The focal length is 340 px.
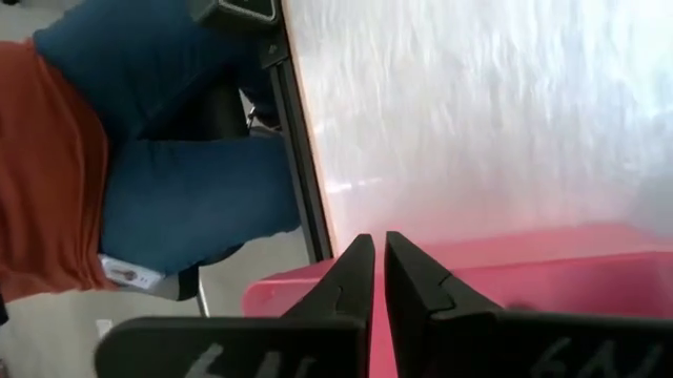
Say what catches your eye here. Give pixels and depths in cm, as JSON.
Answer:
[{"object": "person", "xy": [137, 158], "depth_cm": 48.6}]

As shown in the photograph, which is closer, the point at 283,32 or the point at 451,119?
the point at 451,119

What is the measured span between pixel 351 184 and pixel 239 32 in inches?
4.74

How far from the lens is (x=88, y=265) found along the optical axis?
18.07 inches

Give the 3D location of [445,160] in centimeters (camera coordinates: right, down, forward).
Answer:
(5.6, -1.6, 17.9)

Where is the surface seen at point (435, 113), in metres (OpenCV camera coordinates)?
(0.051, -0.040, 0.179)

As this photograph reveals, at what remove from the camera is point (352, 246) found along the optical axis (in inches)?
3.72

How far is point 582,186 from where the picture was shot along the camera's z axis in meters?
0.148

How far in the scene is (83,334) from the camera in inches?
81.87

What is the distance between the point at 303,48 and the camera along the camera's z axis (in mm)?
220

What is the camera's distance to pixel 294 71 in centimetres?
22.6

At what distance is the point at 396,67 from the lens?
0.187 m

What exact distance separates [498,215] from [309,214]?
0.392 feet

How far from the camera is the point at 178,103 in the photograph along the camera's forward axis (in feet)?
1.749

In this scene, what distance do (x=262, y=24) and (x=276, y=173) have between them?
0.267 m

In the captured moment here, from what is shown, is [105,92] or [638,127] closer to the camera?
[638,127]

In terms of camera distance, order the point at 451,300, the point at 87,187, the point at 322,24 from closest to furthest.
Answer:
the point at 451,300 → the point at 322,24 → the point at 87,187

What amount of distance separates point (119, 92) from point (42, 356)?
10.165ft
